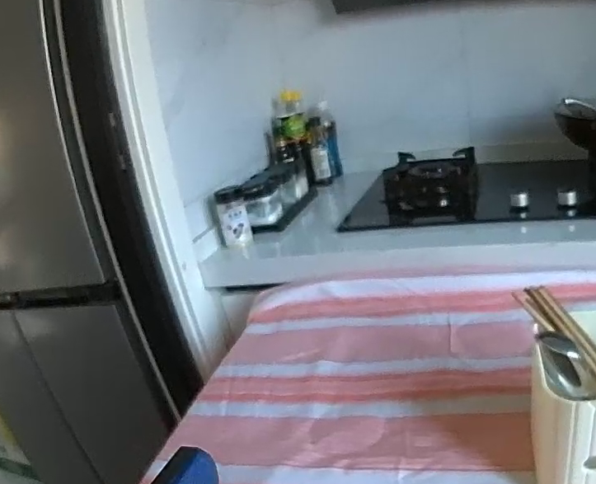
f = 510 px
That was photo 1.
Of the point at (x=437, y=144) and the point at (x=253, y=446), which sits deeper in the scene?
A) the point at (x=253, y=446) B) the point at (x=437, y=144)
B)
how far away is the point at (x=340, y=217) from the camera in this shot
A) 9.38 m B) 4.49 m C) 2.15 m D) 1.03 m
D)
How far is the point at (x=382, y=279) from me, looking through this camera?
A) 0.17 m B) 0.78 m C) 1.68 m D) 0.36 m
B)
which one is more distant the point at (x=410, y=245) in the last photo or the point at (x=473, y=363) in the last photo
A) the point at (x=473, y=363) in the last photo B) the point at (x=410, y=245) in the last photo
B)
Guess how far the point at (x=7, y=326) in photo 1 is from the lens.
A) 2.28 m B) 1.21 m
B)
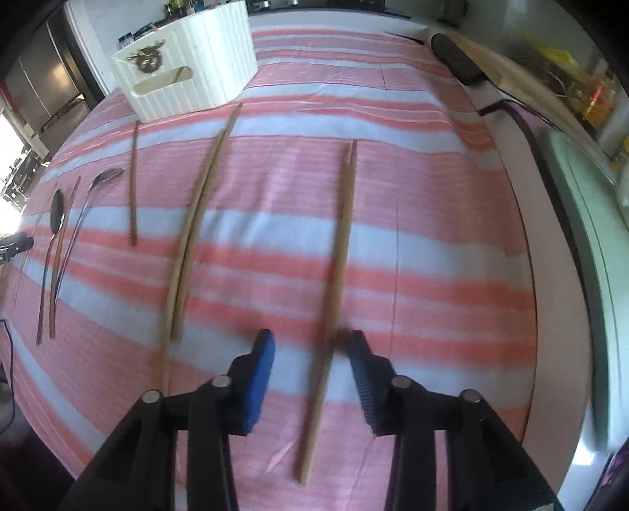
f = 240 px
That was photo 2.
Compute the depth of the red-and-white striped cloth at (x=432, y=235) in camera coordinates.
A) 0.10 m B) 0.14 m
B)
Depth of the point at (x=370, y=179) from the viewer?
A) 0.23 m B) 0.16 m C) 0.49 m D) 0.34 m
B)
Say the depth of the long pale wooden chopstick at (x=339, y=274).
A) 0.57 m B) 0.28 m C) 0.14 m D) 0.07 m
C)
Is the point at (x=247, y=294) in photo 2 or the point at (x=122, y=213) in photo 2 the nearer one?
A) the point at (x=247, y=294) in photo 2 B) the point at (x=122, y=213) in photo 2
A)
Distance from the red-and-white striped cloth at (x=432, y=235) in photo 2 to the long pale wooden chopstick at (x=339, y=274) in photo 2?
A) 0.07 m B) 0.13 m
A)
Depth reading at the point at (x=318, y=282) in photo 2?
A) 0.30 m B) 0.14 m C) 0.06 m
B)
